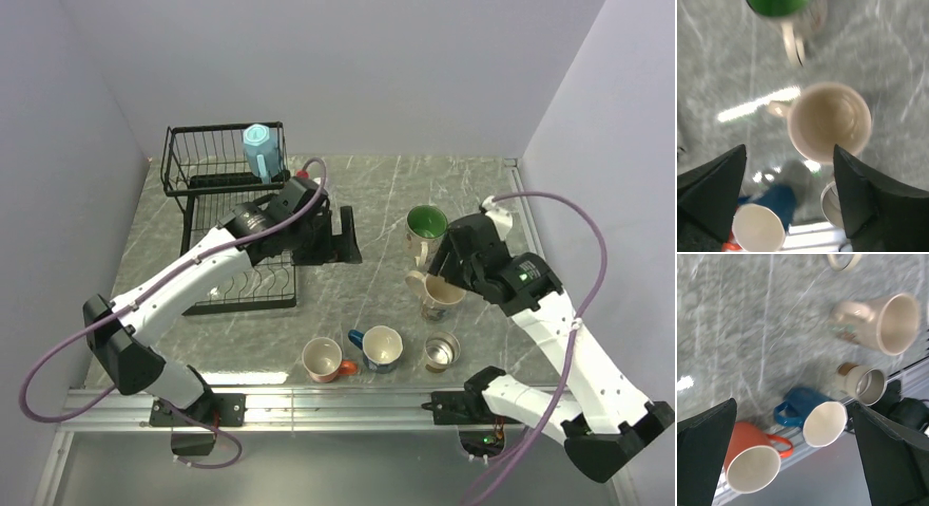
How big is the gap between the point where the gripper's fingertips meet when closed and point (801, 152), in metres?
0.095

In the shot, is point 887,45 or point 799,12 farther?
point 887,45

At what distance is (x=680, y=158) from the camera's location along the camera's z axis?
45.1 centimetres

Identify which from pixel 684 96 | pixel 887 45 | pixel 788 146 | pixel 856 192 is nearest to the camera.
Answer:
pixel 856 192

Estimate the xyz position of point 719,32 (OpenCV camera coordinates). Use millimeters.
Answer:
(-165, -184, 397)

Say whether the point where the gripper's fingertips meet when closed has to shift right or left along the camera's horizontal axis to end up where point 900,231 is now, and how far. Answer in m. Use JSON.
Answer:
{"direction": "right", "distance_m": 0.037}

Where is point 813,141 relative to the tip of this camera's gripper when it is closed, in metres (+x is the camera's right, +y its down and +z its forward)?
(0.023, 0.001, 0.105)

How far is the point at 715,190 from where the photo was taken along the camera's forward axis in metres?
0.093

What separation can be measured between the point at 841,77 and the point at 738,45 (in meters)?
0.207

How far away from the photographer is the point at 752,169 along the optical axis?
41.4 centimetres

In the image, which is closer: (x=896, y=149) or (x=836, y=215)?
(x=836, y=215)

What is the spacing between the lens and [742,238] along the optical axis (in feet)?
1.024

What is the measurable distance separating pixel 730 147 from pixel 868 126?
0.976ft

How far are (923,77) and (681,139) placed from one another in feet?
1.583

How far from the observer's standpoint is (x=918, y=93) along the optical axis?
1.095 feet

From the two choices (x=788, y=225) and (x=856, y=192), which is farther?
(x=788, y=225)

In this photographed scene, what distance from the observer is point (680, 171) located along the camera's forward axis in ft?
1.493

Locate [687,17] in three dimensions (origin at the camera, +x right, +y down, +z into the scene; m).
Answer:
(-0.235, -0.222, 0.409)

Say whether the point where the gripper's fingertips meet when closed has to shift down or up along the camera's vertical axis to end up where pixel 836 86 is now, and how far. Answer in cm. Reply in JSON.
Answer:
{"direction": "up", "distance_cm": 6.1}

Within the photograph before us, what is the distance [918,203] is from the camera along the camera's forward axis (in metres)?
0.045

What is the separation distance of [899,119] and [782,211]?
9.34 inches

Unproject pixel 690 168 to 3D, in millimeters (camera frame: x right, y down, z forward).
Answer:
(-249, 94, 447)

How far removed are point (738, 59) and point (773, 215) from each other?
0.289m

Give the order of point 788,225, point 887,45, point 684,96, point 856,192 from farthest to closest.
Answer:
point 684,96 → point 887,45 → point 788,225 → point 856,192

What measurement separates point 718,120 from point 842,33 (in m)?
0.289

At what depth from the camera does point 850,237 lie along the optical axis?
0.100 meters

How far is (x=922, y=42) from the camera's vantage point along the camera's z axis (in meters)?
0.325
